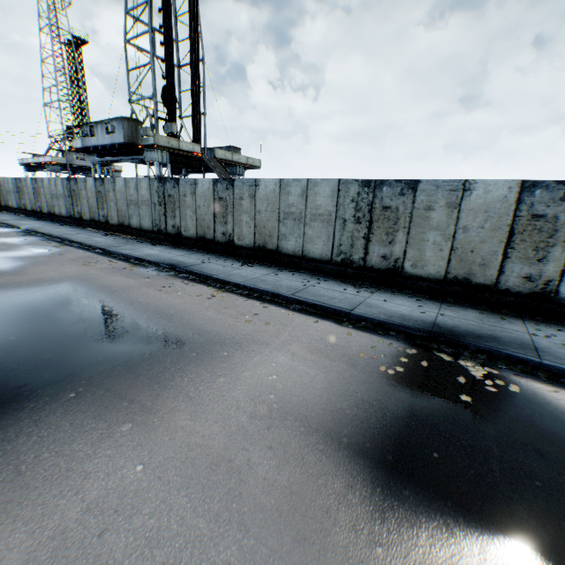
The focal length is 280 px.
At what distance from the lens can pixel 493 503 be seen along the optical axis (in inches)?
111

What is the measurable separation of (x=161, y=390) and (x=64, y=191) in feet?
78.6

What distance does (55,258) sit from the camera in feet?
38.8

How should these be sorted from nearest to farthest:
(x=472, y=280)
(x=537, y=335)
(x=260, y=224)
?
(x=537, y=335), (x=472, y=280), (x=260, y=224)

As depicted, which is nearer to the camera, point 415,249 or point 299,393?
point 299,393

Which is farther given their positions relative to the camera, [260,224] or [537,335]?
[260,224]

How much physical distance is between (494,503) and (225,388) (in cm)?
339

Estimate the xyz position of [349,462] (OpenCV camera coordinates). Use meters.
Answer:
(0.75, 2.03, 3.20)

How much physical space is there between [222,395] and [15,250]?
14617mm

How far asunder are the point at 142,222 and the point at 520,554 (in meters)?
18.4

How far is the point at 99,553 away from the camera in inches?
89.4

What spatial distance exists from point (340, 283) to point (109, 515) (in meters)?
8.19

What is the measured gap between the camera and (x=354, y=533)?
2.50 metres

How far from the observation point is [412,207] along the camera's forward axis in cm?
857

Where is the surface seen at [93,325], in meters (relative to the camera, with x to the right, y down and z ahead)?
(-4.10, 0.93, 6.11)

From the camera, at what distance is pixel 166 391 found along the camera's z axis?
13.7ft

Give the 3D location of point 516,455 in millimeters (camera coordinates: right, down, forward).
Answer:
(2834, 2087, 3416)

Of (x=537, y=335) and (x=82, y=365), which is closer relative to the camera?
(x=82, y=365)

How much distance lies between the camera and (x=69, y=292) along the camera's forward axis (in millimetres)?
7969

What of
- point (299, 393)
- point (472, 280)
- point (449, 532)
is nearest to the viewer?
point (449, 532)

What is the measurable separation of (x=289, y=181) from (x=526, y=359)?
870cm

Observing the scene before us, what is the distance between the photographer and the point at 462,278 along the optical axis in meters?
8.23

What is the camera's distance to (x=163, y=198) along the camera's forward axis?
590 inches
